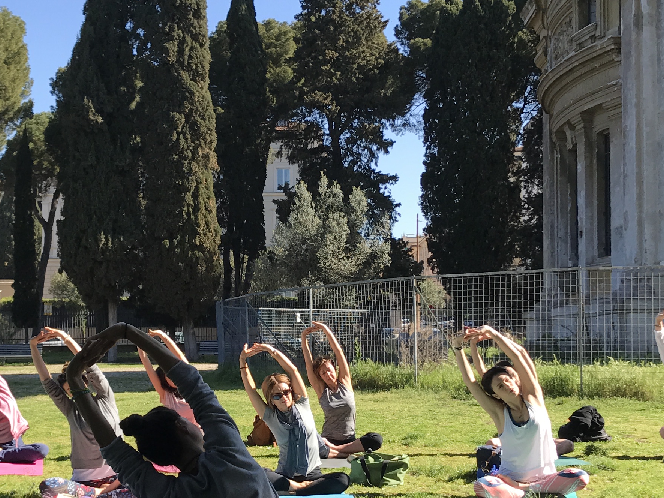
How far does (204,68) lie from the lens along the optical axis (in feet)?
123

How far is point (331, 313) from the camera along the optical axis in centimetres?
2267

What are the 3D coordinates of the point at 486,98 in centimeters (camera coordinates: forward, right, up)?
(3983, 545, 535)

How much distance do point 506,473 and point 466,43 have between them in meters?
32.2

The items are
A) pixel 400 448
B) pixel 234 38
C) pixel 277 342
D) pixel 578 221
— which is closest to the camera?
pixel 400 448

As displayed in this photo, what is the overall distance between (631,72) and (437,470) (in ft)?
55.8

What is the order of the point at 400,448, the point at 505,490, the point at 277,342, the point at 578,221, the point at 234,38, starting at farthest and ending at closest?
1. the point at 234,38
2. the point at 578,221
3. the point at 277,342
4. the point at 400,448
5. the point at 505,490

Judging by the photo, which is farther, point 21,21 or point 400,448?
point 21,21

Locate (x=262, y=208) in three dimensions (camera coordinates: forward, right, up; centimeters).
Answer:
(4409, -280, 162)

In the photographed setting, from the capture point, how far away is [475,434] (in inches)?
551

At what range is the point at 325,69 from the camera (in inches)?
1835

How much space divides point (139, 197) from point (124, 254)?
2.06 m

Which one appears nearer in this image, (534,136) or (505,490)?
(505,490)

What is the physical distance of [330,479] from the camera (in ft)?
31.3

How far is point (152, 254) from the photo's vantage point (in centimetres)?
3677

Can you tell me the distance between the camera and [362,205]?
4266 centimetres

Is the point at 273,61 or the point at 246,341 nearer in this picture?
the point at 246,341

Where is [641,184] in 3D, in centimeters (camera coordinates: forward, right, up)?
(2470, 678, 139)

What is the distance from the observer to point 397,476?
10333mm

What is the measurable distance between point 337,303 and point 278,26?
30.0 meters

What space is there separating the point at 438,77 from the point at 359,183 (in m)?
7.95

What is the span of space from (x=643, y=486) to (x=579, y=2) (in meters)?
22.3

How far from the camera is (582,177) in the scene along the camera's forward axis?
30424 mm
